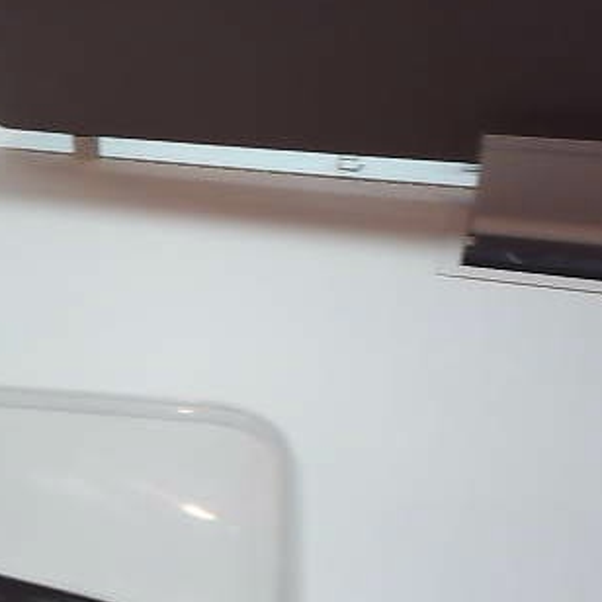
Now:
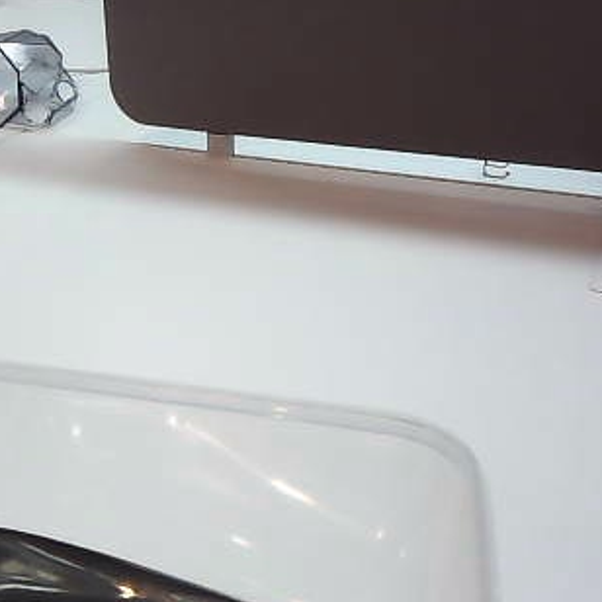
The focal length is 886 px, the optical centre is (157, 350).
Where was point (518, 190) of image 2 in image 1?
[370, 181]
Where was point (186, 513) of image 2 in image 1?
[42, 516]
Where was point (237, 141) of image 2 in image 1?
[102, 143]
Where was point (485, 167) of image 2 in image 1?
[339, 160]
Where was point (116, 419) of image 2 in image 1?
out of view
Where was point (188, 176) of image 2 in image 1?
[54, 179]
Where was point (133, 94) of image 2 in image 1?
out of view
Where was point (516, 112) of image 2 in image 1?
[364, 106]
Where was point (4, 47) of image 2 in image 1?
out of view
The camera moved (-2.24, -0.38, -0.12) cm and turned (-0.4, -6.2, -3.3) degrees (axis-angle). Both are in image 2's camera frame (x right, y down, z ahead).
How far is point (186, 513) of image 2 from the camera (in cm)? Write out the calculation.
In image 1: (42, 516)
Lens distortion: small
With the camera's turn undone = (42, 516) rotated by (0.4, 6.2, 3.3) degrees = (129, 504)
Parallax in x = 129 − 186 = -57 px
Pixels from centre = 129 − 157 = -28 px
Depth = (focal length × move right − pixels from centre × move ahead) ÷ parallax = (886 × (-2.24) − (-28) × (-0.12)) ÷ (-57) = (-1984.64 − 3.36) ÷ (-57) = -1988 ÷ (-57) = 34.9 cm
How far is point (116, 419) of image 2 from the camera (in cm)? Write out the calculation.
In image 1: out of view, so can't triangulate
Depth by eye ≈ 41.6 cm
